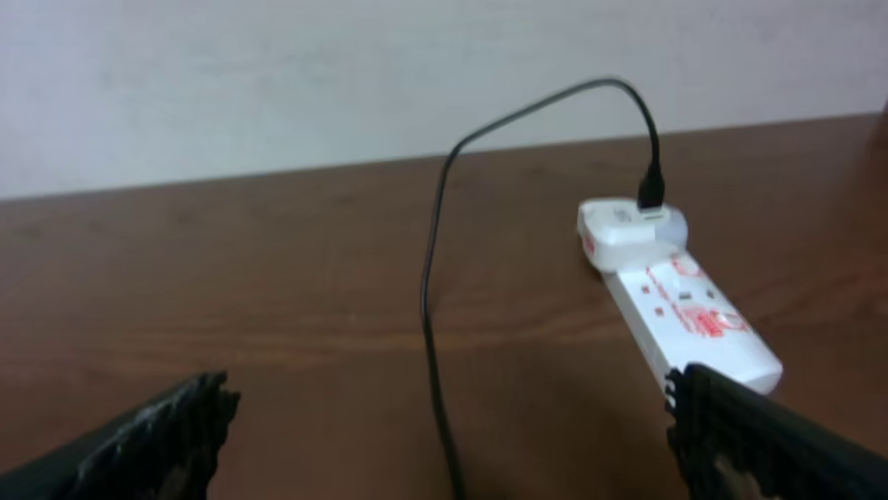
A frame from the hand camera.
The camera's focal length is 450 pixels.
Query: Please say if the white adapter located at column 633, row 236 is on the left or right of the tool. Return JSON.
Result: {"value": "right"}
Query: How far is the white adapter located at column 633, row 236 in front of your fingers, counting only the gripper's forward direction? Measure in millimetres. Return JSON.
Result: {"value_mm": 225}
